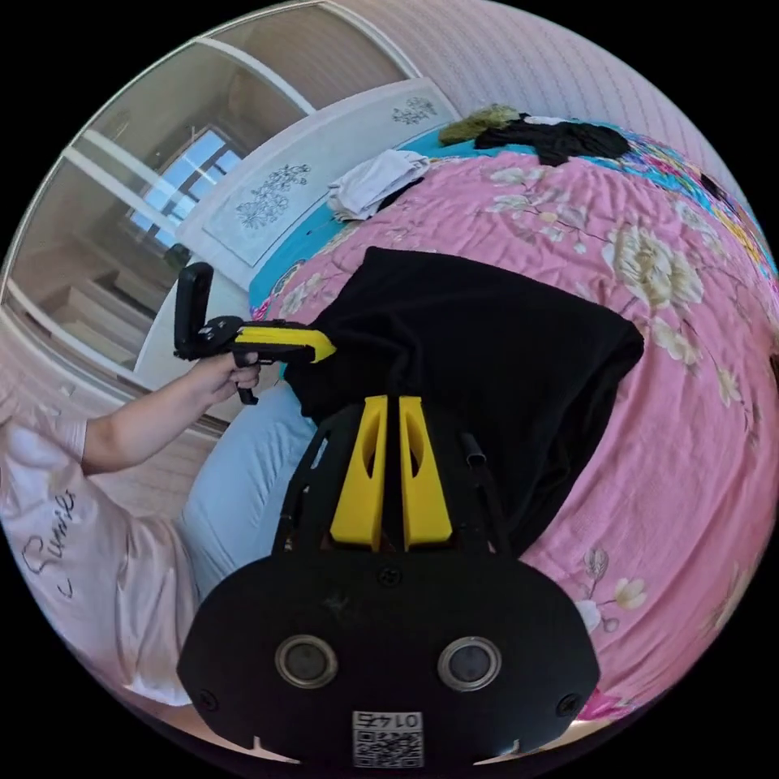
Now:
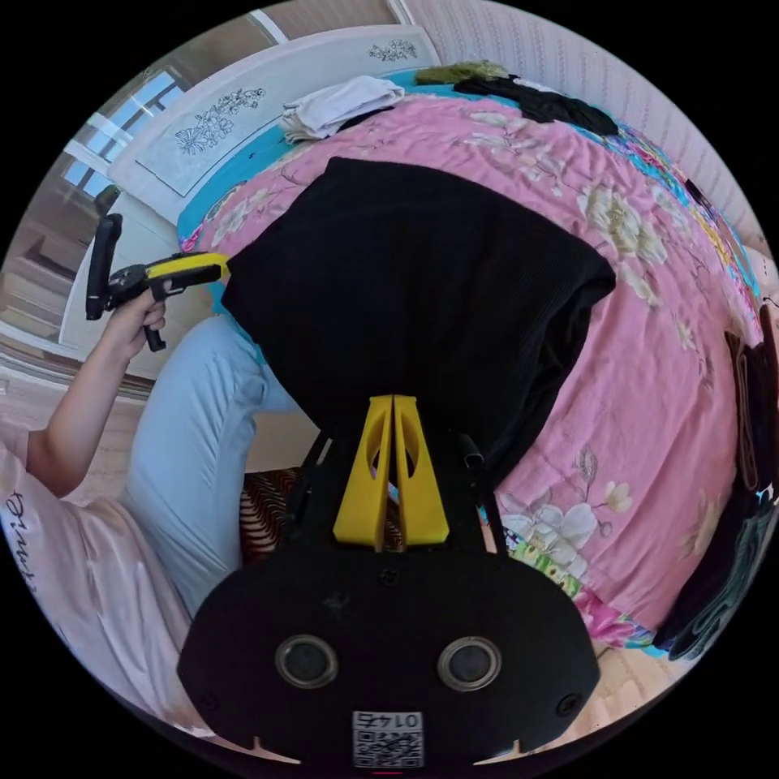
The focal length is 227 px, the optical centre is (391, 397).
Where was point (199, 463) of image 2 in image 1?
[249, 508]
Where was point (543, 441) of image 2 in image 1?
[548, 538]
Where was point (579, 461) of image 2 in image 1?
[588, 558]
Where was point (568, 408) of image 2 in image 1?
[580, 503]
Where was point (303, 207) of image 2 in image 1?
[348, 296]
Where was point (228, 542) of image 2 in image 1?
hidden
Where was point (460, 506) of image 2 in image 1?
on the gripper
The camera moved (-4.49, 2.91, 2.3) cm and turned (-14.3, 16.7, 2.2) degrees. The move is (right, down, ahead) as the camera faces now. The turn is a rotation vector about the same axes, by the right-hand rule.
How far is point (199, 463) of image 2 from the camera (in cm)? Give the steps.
Match in image 1: (249, 508)
Lens distortion: too large to triangulate
Depth ≈ 24.3 cm
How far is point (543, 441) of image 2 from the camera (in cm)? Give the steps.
Match in image 1: (548, 538)
Lens distortion: too large to triangulate
Depth ≈ 15.8 cm
